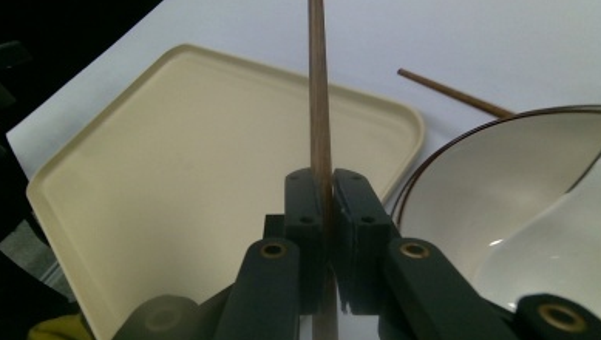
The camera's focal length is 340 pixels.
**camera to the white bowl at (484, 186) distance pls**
About 15.0 centimetres.

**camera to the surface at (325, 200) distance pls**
About 11.1 centimetres.

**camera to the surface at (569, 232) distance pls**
About 13.6 centimetres.

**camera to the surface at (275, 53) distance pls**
About 37.4 centimetres.

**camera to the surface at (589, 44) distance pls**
About 23.6 centimetres.

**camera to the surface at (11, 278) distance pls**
About 44.7 centimetres.

